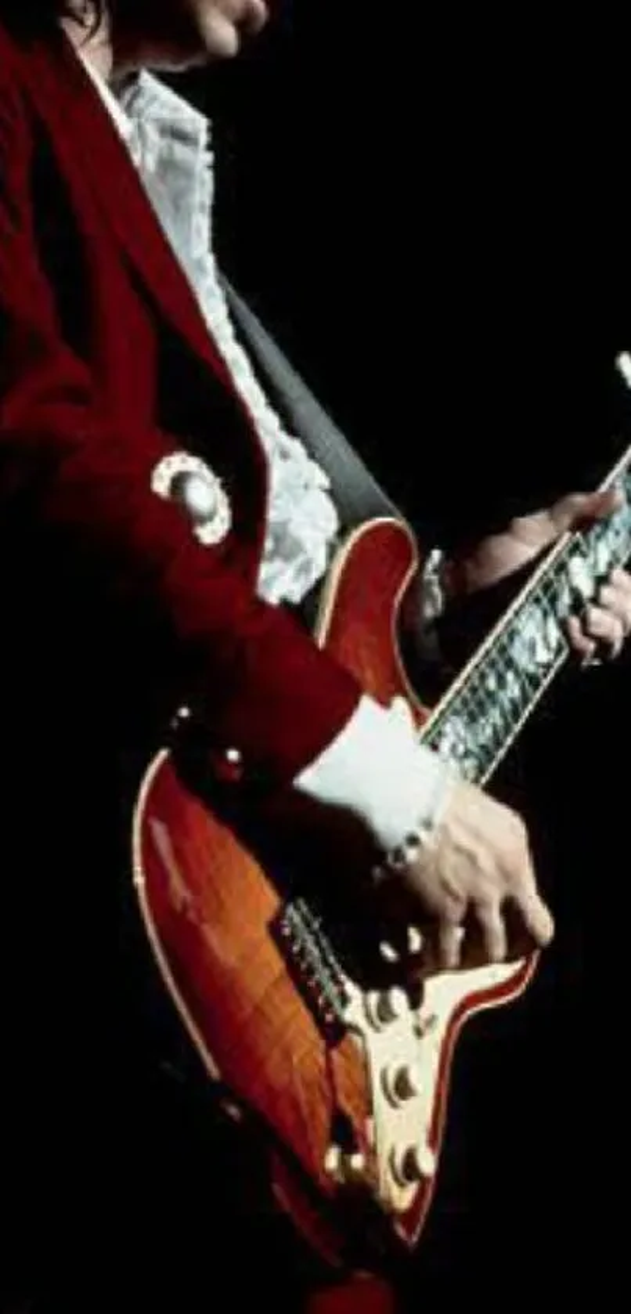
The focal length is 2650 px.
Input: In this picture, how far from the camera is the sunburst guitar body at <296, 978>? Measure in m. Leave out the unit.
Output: 1.56
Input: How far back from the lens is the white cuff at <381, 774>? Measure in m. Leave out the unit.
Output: 1.39
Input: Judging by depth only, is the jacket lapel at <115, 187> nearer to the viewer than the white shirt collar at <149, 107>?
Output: Yes.
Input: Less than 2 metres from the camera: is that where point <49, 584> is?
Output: Yes.
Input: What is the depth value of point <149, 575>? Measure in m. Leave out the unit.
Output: 1.34
